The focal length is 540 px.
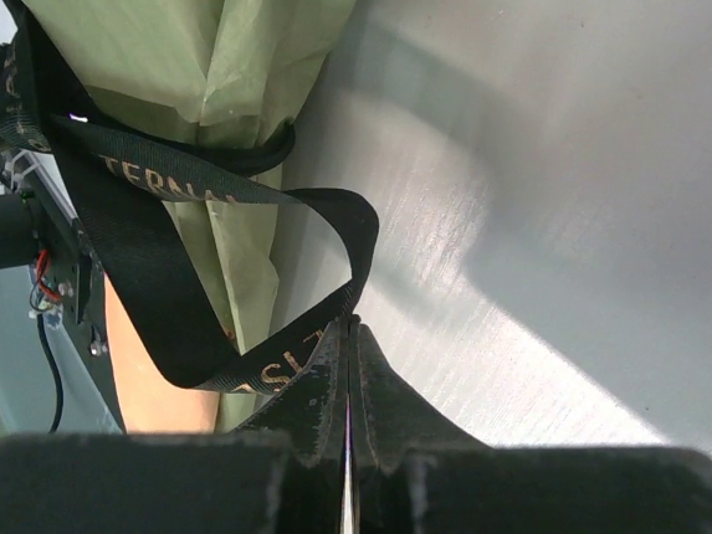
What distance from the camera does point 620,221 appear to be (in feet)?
0.426

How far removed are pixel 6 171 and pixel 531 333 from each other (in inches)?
20.57

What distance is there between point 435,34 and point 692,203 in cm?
8.5

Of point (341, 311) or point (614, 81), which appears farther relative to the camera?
point (341, 311)

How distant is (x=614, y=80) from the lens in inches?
4.94

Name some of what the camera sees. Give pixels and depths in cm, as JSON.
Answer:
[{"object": "black ribbon", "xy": [147, 272], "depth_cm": 16.7}]

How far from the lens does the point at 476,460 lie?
0.105 ft

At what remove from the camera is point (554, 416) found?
0.152m

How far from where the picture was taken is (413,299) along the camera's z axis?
0.183 meters

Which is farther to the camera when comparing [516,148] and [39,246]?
[39,246]

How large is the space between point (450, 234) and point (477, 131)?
0.106 ft

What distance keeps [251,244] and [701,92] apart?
0.134 metres

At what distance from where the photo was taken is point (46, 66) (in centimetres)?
15.9

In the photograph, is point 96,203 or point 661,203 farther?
point 96,203

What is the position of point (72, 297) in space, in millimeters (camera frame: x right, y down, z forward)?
(-228, 25, 428)

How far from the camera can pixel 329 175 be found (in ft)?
0.663

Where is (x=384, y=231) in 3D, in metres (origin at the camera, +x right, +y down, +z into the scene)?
(0.010, -0.012, 0.187)

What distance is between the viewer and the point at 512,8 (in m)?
0.140
